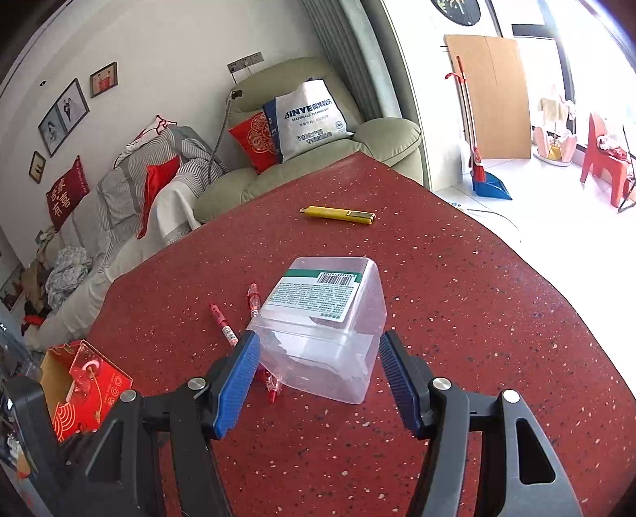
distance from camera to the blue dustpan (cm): 107.9
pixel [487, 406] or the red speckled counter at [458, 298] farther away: red speckled counter at [458, 298]
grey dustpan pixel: no grey dustpan visible
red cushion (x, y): [255, 141]
